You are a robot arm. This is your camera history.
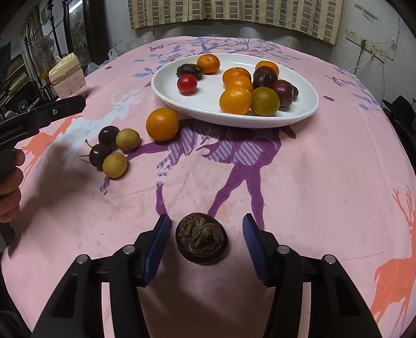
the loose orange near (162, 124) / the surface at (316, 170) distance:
17 centimetres
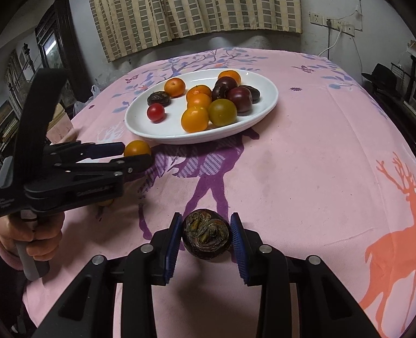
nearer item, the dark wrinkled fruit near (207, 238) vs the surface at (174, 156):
the dark wrinkled fruit near (207, 238)
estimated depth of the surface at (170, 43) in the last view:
92 centimetres
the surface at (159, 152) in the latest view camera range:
22 centimetres
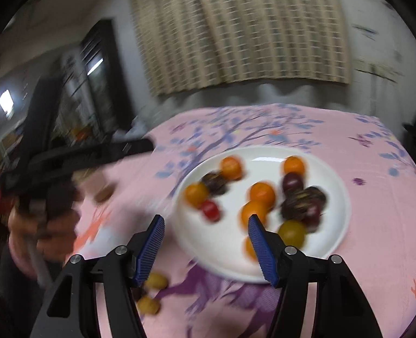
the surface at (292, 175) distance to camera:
22 centimetres
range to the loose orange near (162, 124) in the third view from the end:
16 centimetres
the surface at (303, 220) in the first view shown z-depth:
12 centimetres
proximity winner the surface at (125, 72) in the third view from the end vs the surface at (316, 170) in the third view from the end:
the surface at (316, 170) in the third view from the end
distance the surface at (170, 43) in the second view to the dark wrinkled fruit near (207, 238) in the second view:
127 centimetres
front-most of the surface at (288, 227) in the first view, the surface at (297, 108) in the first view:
the surface at (288, 227) in the first view
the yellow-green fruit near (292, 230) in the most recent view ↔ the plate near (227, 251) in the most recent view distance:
8 centimetres
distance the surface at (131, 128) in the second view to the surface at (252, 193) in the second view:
18 centimetres
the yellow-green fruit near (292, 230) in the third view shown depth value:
15 centimetres
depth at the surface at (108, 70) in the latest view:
115 centimetres
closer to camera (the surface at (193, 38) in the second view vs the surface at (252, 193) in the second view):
the surface at (252, 193) in the second view
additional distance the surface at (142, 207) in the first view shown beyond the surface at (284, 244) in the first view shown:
2 centimetres
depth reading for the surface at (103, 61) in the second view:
107 centimetres
